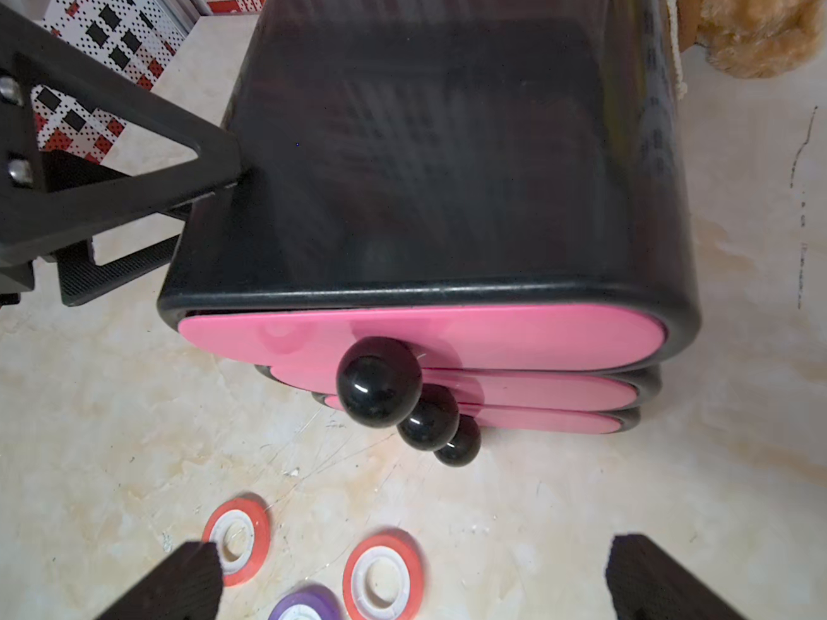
The round black knob at pixel (377, 369) — how wide is it in reality?
~2.8 cm.
